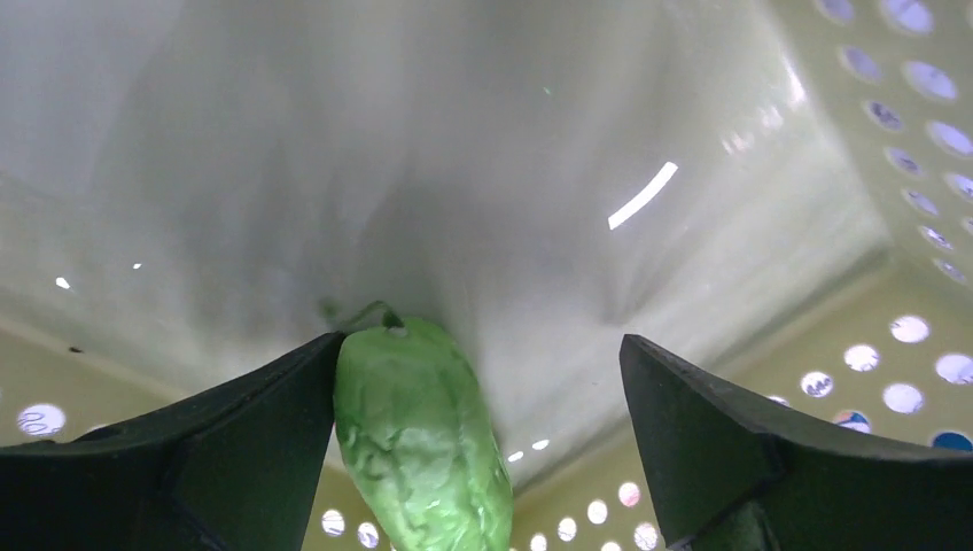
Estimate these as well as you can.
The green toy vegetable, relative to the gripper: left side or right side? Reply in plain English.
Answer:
The green toy vegetable? left.
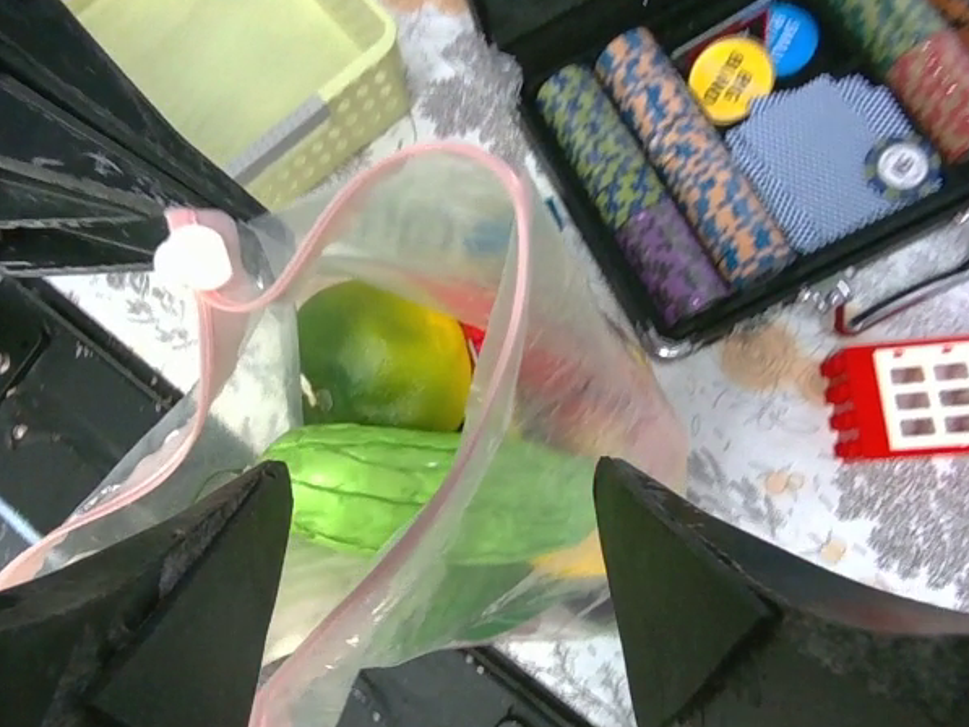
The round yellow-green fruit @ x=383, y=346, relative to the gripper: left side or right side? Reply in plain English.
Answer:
The round yellow-green fruit @ x=383, y=346? left.
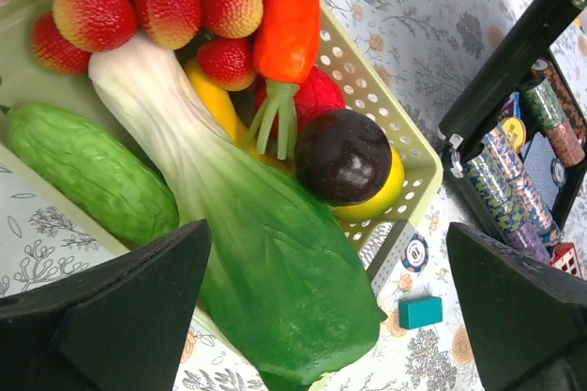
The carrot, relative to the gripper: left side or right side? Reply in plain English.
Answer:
The carrot? left.
